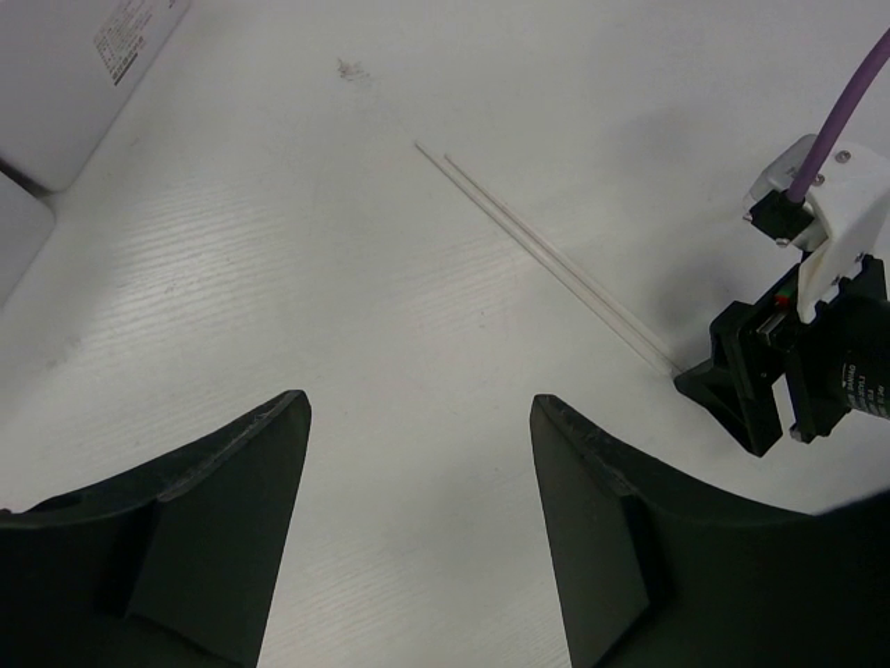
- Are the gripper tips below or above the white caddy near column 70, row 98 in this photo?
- Below.
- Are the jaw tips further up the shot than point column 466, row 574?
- Yes.
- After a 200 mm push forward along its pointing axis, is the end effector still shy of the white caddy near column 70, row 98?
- No.
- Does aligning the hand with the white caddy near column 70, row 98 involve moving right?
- No.
